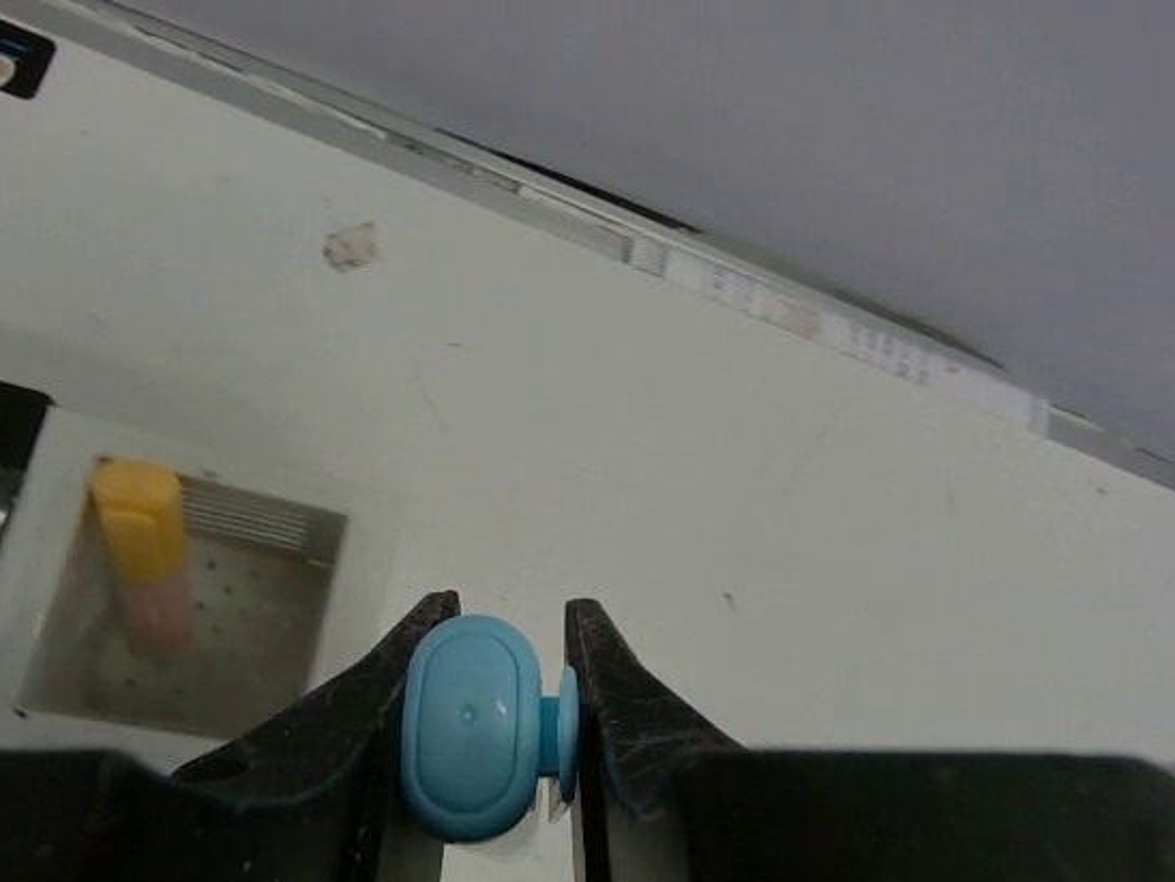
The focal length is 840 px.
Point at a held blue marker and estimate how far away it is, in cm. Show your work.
Location: (479, 728)
Endpoints: (489, 616), (489, 838)
Apparent size = 838 - 616 = 222 px
Actual size ≈ 2.7 cm
Depth = focal length × actual size / apparent size = 840 × 2.7 / 222 = 10.2 cm
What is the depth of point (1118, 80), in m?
0.332
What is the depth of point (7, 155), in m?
0.376
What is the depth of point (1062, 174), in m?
0.382
